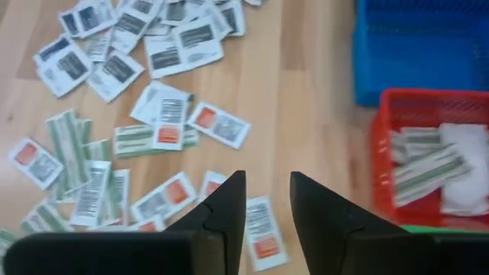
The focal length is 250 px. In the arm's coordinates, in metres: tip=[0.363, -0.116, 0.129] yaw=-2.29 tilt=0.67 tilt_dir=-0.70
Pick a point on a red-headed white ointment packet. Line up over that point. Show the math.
Red-headed white ointment packet: at (262, 231)
Going straight down, the gripper lands at: (258, 201)
Offset right in the image ≈ 0.004 m
Offset up in the image ≈ -0.029 m
Image right, in the arm's axes = (cos(yaw), sin(yaw)) = (cos(-2.29), sin(-2.29)) = (-0.659, -0.752)
Image up, in the arm's axes = (-sin(yaw), cos(yaw)) = (0.752, -0.659)
Move = offset right · image right + offset up · image up = 0.004 · (-0.659, -0.752) + (-0.029) · (0.752, -0.659) = (-0.024, 0.016) m
New position = tip + move = (0.363, -0.116) + (-0.024, 0.016) = (0.339, -0.100) m
Length of the move = √((-0.024)² + 0.016²) = 0.029 m
Lined up to begin with (within 0.02 m)? 0.029 ≥ 0.02, so no
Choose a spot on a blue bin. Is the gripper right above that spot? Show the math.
Blue bin: at (422, 37)
Going straight down, the gripper lands at: (258, 201)
Offset right in the image ≈ 0.191 m
Offset up in the image ≈ 0.180 m
Image right, in the arm's axes = (cos(yaw), sin(yaw)) = (cos(-2.29), sin(-2.29)) = (-0.659, -0.752)
Image up, in the arm's axes = (-sin(yaw), cos(yaw)) = (0.752, -0.659)
Move = offset right · image right + offset up · image up = 0.191 · (-0.659, -0.752) + 0.180 · (0.752, -0.659) = (0.009, -0.262) m
New position = tip + move = (0.363, -0.116) + (0.009, -0.262) = (0.372, -0.378) m
Length of the move = √(0.009² + (-0.262)²) = 0.262 m
Lined up (within 0.02 m)? 0.262 ≥ 0.02, so no
